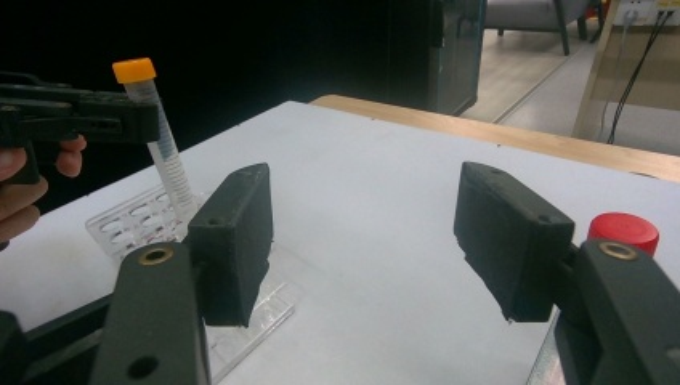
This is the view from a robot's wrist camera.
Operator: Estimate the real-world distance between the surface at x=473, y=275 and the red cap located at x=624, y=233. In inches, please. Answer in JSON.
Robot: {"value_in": 7}
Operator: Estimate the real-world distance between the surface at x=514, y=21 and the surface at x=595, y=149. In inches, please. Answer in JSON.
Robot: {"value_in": 126}
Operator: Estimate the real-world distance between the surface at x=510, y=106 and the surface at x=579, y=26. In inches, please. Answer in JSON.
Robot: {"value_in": 76}
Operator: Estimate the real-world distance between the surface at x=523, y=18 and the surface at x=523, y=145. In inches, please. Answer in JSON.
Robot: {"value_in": 126}
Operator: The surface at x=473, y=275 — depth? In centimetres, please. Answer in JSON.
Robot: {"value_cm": 29}
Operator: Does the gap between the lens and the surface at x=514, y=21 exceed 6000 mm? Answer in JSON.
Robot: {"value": false}
